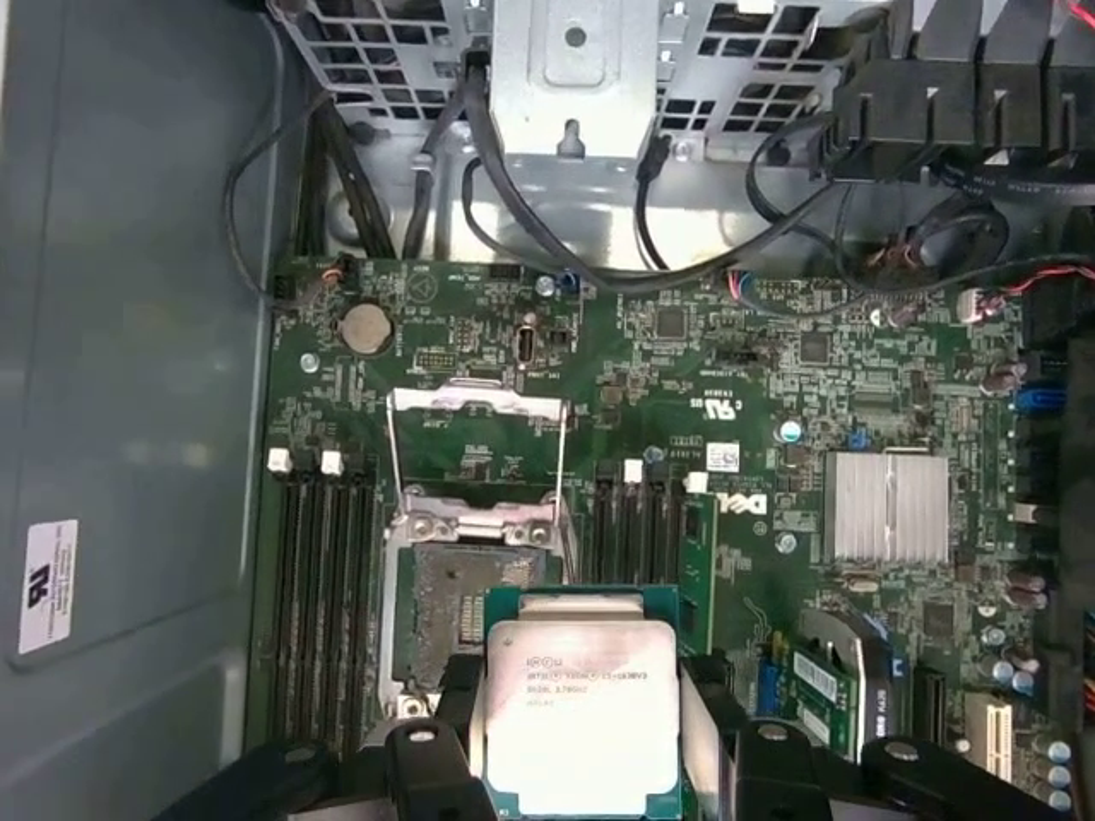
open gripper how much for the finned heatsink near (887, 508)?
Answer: 1.8 inches
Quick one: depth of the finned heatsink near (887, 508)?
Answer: 10.1 inches
